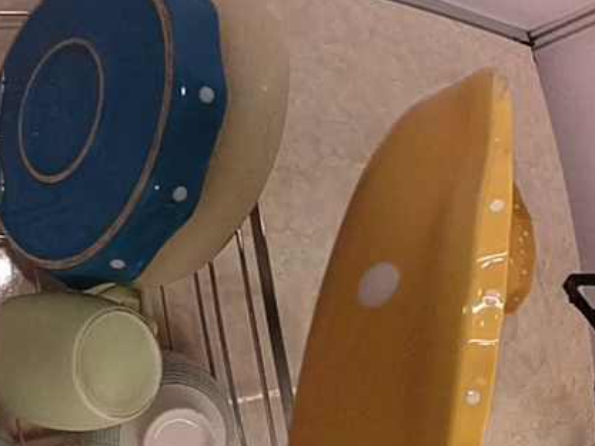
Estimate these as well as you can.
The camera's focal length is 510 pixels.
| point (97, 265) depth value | 236 millimetres |
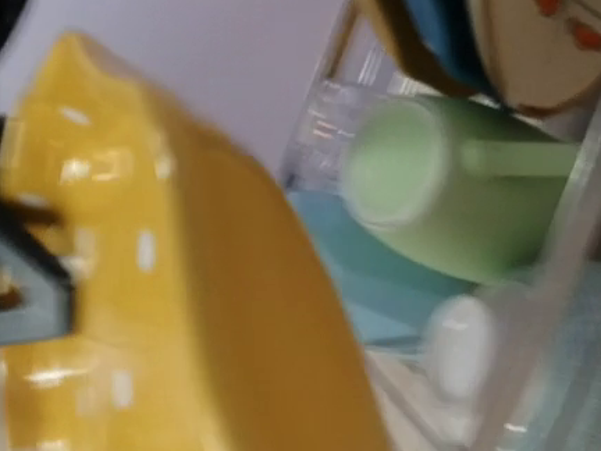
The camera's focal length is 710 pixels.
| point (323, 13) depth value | 669 millimetres |
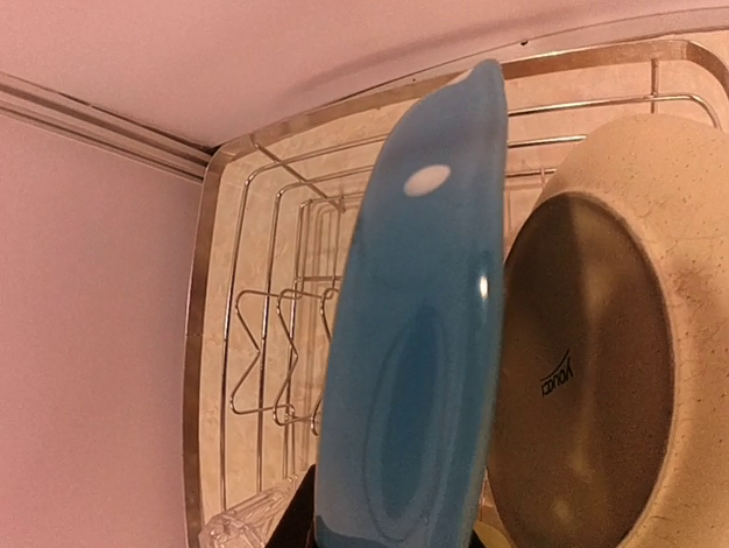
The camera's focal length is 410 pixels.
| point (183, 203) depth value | 473 millimetres |
